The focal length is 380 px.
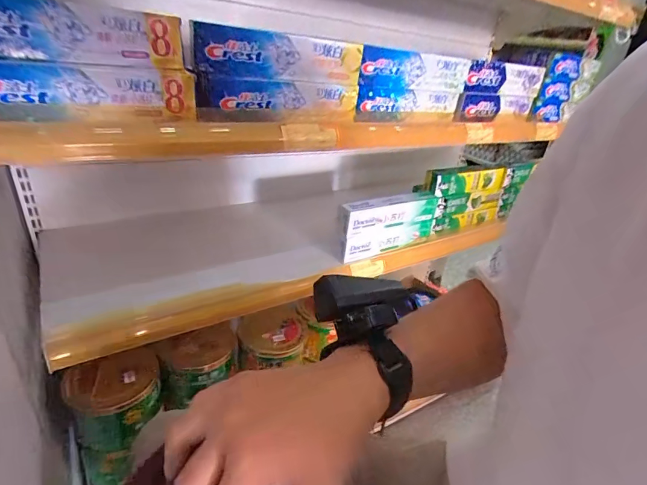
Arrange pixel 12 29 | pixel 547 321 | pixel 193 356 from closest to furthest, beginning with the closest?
pixel 547 321
pixel 12 29
pixel 193 356

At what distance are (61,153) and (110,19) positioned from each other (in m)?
0.153

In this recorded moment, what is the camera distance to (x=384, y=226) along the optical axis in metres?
0.769

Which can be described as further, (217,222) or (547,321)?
(217,222)

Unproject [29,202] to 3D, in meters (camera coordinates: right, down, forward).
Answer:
(-0.539, -0.071, 0.718)

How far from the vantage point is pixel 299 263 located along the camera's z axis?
2.487ft

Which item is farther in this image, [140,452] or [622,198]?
[140,452]

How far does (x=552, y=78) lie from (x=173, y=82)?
2.648 ft

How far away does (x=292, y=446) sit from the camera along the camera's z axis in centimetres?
21.3

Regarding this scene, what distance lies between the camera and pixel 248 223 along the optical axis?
98.5 centimetres

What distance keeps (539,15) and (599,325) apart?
3.691ft

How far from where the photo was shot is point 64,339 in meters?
0.517

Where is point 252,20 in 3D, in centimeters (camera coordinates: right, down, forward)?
(-14.6, -45.5, 80.5)

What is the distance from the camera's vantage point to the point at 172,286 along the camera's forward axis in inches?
26.07

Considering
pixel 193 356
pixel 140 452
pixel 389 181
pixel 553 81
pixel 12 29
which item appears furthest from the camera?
pixel 389 181

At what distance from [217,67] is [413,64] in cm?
32.3

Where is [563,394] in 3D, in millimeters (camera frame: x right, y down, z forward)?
(156, 99, 240)

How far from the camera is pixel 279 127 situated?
54.4cm

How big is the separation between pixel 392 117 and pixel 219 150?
0.318 metres

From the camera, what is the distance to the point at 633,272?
204mm

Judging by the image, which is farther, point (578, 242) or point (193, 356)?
point (193, 356)

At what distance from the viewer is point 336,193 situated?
1.106 m

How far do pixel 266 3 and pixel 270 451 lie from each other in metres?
0.806
